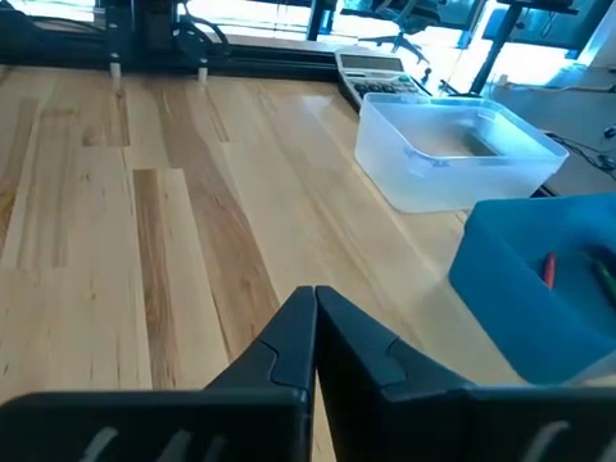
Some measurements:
further back: pixel (592,173) or pixel (18,168): pixel (592,173)
estimated depth of pixel (398,143) (cm): 38.5
pixel (46,121) distance from pixel (592,173) (cm): 316.2
lens-to-pixel (452,34) distance (cm): 356.4
lens-to-pixel (46,121) distance (cm): 38.9
